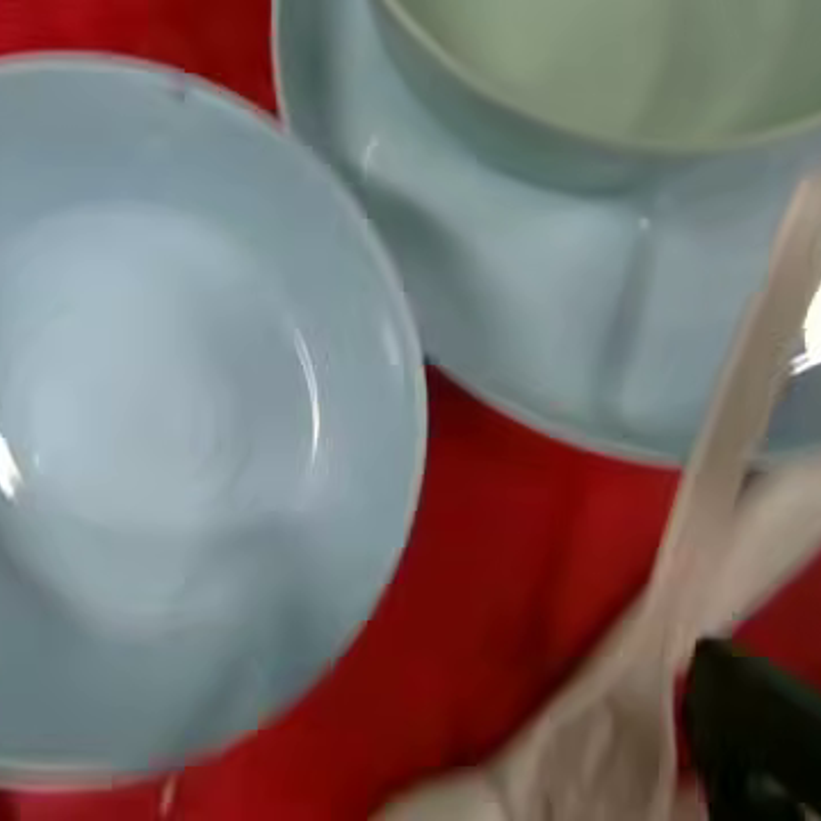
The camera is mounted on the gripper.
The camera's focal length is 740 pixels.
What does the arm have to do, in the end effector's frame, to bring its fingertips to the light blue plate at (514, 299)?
You'd move 1.6 inches to the right, 0.8 inches up and 3.6 inches forward.
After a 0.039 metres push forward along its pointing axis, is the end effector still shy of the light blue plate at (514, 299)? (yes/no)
Yes.
